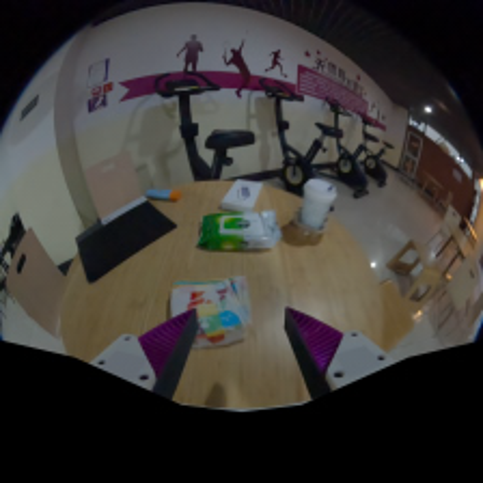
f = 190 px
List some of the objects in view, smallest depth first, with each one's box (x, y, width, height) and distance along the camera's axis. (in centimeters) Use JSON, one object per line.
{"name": "white paper cup", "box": [302, 179, 34, 50], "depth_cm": 44.5}
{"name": "green wet wipes pack", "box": [198, 211, 82, 39], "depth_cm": 48.5}
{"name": "white box", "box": [220, 179, 43, 32], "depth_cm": 64.0}
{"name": "black exercise bike", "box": [155, 71, 99, 110], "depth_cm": 91.6}
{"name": "black exercise bike", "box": [259, 78, 108, 120], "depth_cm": 195.7}
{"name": "black exercise bike", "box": [358, 112, 37, 76], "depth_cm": 319.3}

